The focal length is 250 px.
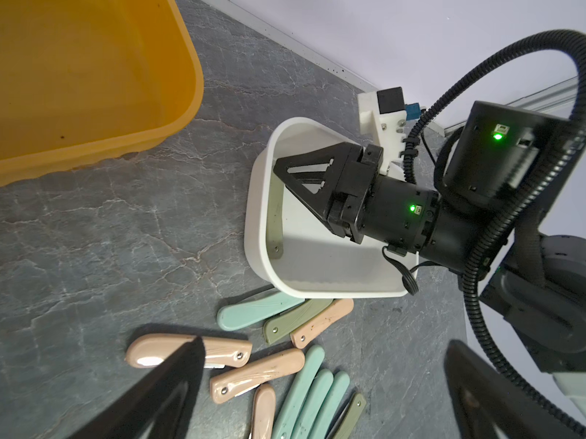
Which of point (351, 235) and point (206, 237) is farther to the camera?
point (206, 237)

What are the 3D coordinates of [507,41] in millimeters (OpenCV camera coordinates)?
(341, -265, 358)

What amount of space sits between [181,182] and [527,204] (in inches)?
10.09

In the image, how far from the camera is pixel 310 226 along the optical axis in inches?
12.42

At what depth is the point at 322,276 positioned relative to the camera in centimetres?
31.8

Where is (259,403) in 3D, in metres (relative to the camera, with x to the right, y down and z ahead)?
(-0.031, 0.166, 0.244)

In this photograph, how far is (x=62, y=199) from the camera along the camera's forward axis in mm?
194

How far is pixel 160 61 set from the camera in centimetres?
22.0

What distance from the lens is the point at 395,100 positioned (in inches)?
7.72

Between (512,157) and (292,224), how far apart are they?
0.715ft

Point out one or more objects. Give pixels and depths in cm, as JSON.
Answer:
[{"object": "yellow box", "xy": [76, 155], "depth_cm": 14.8}, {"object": "white storage box", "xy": [252, 228], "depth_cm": 22.8}]

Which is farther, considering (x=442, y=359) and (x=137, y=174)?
(x=442, y=359)

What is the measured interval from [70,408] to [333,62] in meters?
0.476

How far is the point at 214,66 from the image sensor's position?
0.883ft

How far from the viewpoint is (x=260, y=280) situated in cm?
27.1

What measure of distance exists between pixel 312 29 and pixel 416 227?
322 millimetres

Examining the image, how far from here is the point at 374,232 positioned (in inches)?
7.10

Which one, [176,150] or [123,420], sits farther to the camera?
[176,150]
